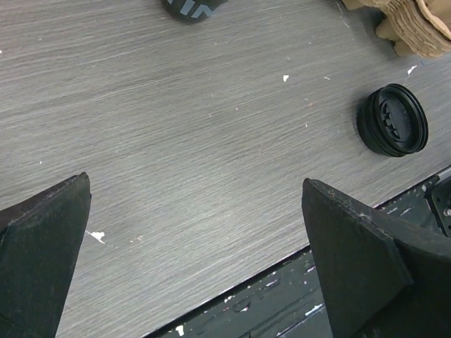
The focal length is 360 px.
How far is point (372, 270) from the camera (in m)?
0.088
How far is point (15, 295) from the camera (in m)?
0.089
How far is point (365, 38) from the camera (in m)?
0.510
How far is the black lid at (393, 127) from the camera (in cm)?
45.3
